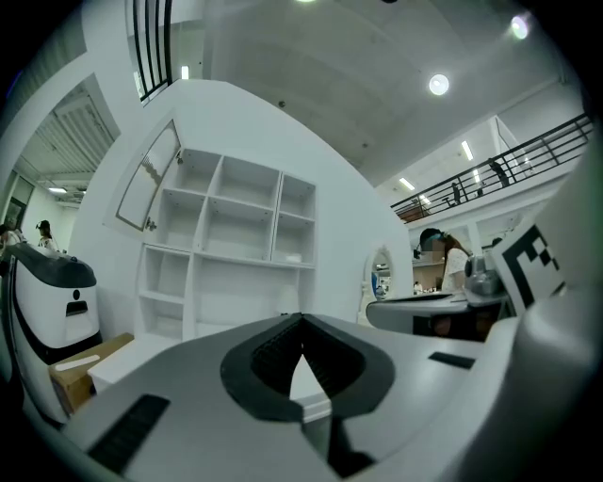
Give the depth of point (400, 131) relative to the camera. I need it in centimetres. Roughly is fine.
296 centimetres
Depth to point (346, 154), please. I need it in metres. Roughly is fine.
4.24 metres
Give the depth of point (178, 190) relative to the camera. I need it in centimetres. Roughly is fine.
65 centimetres
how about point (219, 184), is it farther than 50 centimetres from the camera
yes
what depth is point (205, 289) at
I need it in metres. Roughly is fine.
0.82 metres
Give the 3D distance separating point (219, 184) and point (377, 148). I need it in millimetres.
5061 millimetres
